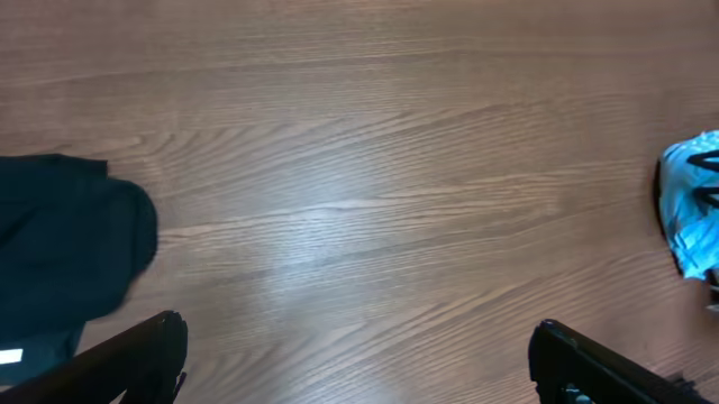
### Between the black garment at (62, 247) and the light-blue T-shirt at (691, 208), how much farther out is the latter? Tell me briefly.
Roughly 247 mm farther from the camera.

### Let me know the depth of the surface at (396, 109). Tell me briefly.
549 mm.

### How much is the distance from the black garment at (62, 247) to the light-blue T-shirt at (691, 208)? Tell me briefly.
Roughly 884 mm.

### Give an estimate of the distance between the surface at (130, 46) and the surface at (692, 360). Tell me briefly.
Somewhere around 971 mm.

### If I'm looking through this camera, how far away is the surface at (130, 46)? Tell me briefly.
Approximately 472 mm.

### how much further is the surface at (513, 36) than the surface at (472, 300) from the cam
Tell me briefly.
Looks like 112 mm.

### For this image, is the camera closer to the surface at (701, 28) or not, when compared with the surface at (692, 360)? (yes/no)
no

